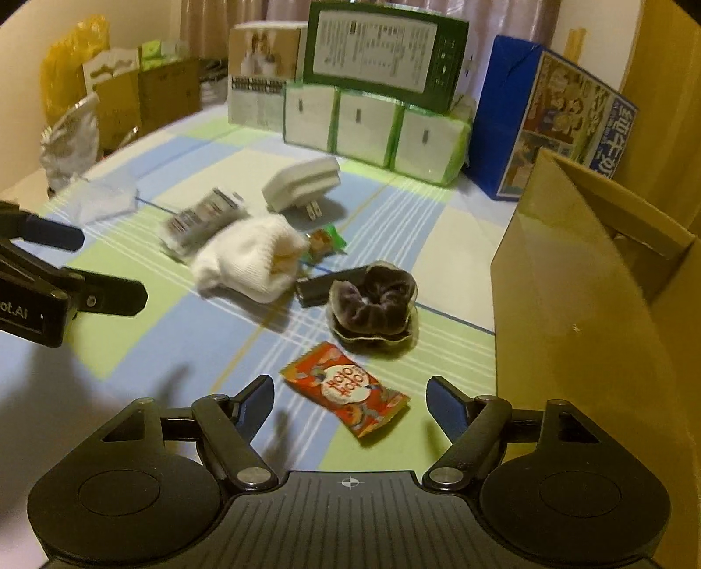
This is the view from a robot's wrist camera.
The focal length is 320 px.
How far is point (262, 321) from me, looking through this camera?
22.3 cm
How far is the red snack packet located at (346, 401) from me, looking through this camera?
17.2 cm
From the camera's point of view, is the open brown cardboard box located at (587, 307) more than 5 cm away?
Yes
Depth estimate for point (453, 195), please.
38.6 cm
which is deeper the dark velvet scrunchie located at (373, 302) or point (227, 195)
Point (227, 195)
